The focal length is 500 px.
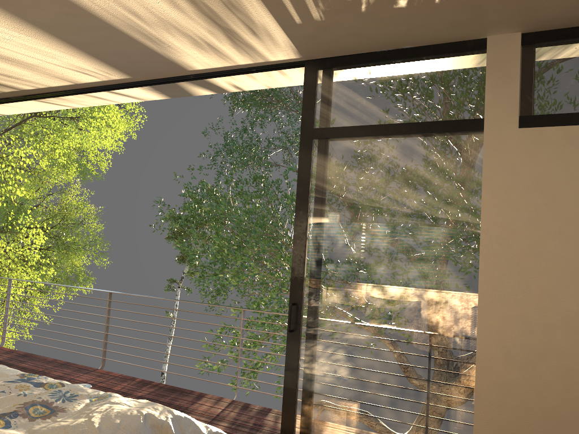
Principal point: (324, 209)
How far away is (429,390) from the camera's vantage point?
256 cm

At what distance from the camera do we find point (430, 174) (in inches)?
105

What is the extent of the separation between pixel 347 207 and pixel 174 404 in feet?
7.82

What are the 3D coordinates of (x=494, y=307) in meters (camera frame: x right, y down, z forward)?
(0.83, 0.48, 2.43)

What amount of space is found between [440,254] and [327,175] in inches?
31.8

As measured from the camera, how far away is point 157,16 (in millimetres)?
2248

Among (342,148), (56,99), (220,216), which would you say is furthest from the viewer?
(220,216)

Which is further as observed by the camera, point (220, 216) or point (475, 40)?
point (220, 216)

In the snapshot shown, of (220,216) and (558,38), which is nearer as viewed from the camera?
(558,38)

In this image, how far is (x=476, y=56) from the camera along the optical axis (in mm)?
2631

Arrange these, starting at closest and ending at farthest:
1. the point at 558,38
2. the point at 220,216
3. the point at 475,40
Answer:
the point at 558,38 < the point at 475,40 < the point at 220,216

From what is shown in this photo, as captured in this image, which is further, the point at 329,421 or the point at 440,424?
the point at 329,421

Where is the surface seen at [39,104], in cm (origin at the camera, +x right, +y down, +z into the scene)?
(-276, -102, 486)

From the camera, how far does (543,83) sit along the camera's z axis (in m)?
2.47

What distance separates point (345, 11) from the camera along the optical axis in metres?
2.19

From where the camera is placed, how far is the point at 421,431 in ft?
8.40

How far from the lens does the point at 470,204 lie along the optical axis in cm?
257

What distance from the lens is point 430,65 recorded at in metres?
2.74

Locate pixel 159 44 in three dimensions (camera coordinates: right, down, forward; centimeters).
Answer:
(-90, -90, 271)

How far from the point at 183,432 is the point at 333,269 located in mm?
1165

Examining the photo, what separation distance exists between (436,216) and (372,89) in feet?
2.72

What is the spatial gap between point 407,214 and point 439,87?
0.71 metres

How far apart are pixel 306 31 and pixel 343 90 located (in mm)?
544
